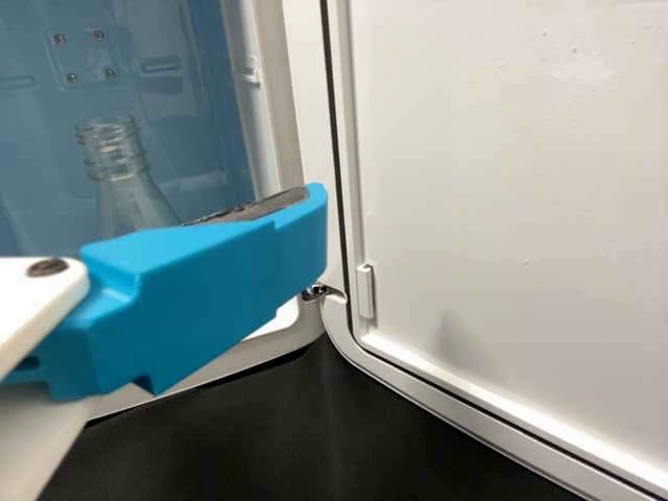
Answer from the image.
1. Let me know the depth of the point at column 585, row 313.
7.1 inches
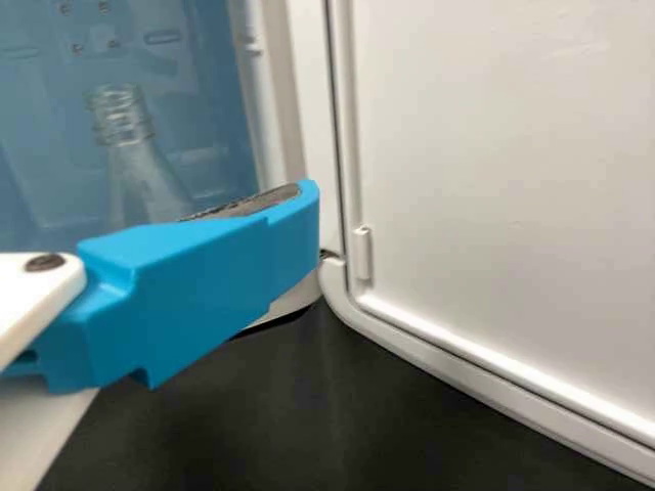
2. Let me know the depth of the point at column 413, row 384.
10.5 inches
